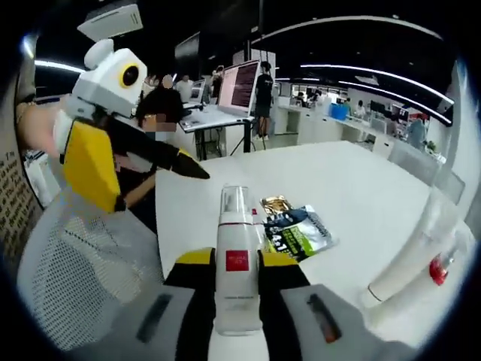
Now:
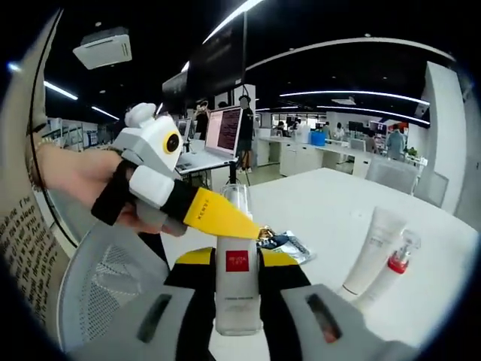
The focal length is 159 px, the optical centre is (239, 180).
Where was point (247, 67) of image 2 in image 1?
[267, 33]
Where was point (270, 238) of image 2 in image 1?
[285, 212]
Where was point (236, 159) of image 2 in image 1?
[251, 117]
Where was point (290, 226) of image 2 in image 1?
[310, 202]
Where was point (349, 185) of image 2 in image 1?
[371, 162]
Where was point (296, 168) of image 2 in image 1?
[315, 139]
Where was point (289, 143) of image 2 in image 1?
[309, 113]
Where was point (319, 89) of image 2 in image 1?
[342, 63]
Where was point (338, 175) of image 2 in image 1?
[359, 150]
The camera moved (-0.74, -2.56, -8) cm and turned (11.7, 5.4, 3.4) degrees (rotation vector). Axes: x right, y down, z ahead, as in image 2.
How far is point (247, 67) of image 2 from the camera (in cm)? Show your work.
In image 1: (267, 33)
Lens distortion: too large to triangulate
Depth by eye: about 328.8 cm
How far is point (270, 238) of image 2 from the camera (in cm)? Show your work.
In image 1: (285, 212)
Lens distortion: small
Without the rotation = (285, 212) rotated by (-11.7, -5.4, -3.4) degrees = (274, 244)
Shift in y = 244 - 238 = 6 px, too small to triangulate
Depth by eye: about 38.4 cm
